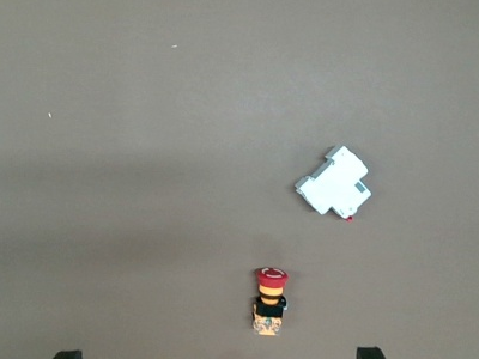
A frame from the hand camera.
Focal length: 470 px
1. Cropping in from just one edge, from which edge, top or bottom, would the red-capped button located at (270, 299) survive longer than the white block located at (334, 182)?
top
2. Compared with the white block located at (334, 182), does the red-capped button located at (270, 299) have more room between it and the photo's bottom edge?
no
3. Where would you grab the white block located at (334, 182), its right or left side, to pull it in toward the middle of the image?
left
